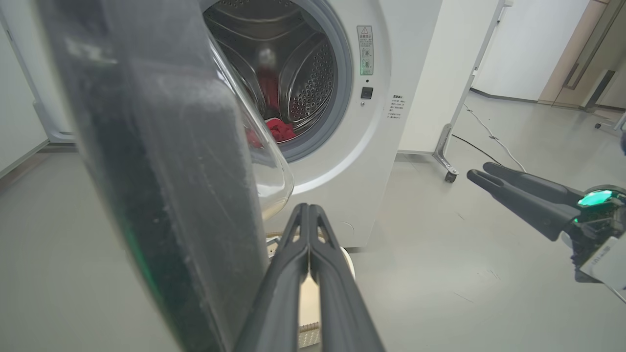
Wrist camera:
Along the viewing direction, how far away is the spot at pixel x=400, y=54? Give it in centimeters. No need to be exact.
39

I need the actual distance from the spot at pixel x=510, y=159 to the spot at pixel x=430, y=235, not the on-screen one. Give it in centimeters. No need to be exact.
104

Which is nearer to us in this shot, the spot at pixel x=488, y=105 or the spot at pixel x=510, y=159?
spot at pixel x=510, y=159

